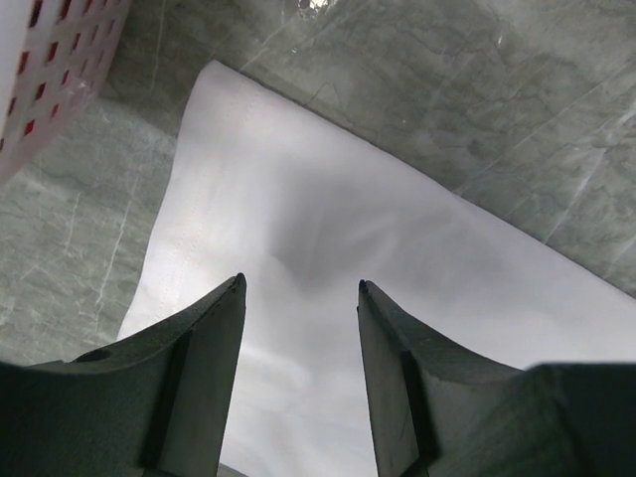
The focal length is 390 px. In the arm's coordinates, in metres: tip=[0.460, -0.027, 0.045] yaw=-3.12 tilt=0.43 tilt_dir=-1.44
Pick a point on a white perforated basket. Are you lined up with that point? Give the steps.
White perforated basket: at (58, 44)
Spot straight below the gripper: (308, 248)
Offset right in the picture ≈ -0.053 m
Offset up in the picture ≈ 0.083 m
Picture right, in the arm's axes = (cos(yaw), sin(yaw)) = (cos(-3.12), sin(-3.12)) = (-1.000, -0.022)
Picture up, in the arm's axes = (-sin(yaw), cos(yaw)) = (0.022, -1.000)
Move = offset right * picture right + offset up * picture up = -0.053 * (-1.000, -0.022) + 0.083 * (0.022, -1.000) = (0.055, -0.082) m
Goal = tip + move = (0.460, -0.027) + (0.055, -0.082) = (0.515, -0.109) m
Length of the move = sqrt(0.055^2 + (-0.082)^2) = 0.099 m
Lined up (within 0.02 m)? 0.099 >= 0.02, so no
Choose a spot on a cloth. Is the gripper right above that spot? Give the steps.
Cloth: at (281, 199)
Spot straight below the gripper: (308, 248)
Offset right in the picture ≈ -0.011 m
Offset up in the picture ≈ 0.023 m
Picture right, in the arm's axes = (cos(yaw), sin(yaw)) = (cos(-3.12), sin(-3.12)) = (-1.000, -0.022)
Picture up, in the arm's axes = (-sin(yaw), cos(yaw)) = (0.022, -1.000)
Move = offset right * picture right + offset up * picture up = -0.011 * (-1.000, -0.022) + 0.023 * (0.022, -1.000) = (0.012, -0.023) m
Goal = tip + move = (0.460, -0.027) + (0.012, -0.023) = (0.472, -0.050) m
Length of the move = sqrt(0.012^2 + (-0.023)^2) = 0.026 m
Lined up (within 0.02 m)? 0.026 >= 0.02, so no
